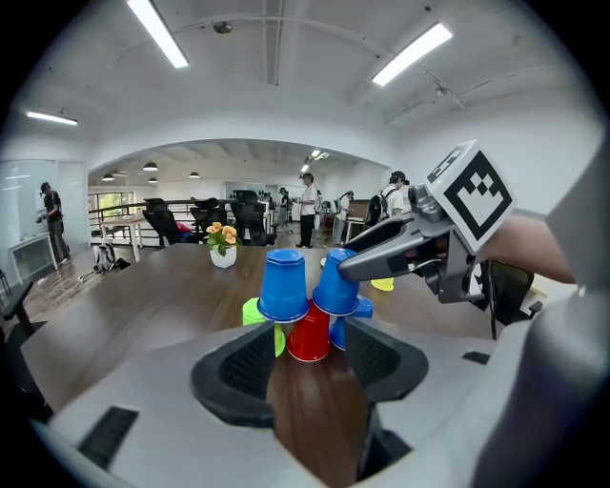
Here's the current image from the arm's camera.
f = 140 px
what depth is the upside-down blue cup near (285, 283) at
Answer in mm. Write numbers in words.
one hundred sixty millimetres

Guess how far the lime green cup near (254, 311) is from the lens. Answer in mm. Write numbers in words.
one hundred seventy-six millimetres

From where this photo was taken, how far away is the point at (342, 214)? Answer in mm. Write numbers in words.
three thousand seven hundred sixty-seven millimetres

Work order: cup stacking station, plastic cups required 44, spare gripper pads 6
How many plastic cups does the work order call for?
The work order calls for 44 plastic cups.

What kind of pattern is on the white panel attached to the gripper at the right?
A black-and-white, blocky square marker

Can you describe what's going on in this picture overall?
A fisheye view shows a gripper's black jaws over a dark wooden table with a cluster of colorful cups and a small potted flower. Another gripper, carrying a black-and-white marker, reaches in from the right to one of the cups. Behind the table is a bright white room with office chairs and several people standing around.

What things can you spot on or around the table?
Colorful cups, potted flowers, grippers, office chairs, people

